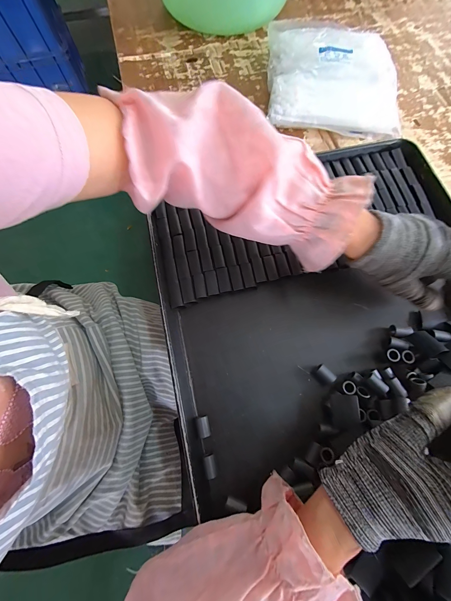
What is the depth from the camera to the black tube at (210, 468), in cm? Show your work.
Opposite edges: (208, 454), (212, 479)
Actual size across the view ≈ 2.5 cm
Apparent size = sqrt((212 - 208)^2 + (479 - 454)^2) = 25 px
Focal length ≈ 250 px
Depth = focal length * actual size / apparent size = 250 * 2.5 / 25 = 25.0 cm
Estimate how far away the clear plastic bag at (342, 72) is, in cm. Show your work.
Opposite edges: (267, 78), (397, 78)
Actual size across the view ≈ 21.1 cm
Apparent size = 397 - 267 = 130 px
Depth = focal length * actual size / apparent size = 250 * 21.1 / 130 = 40.6 cm
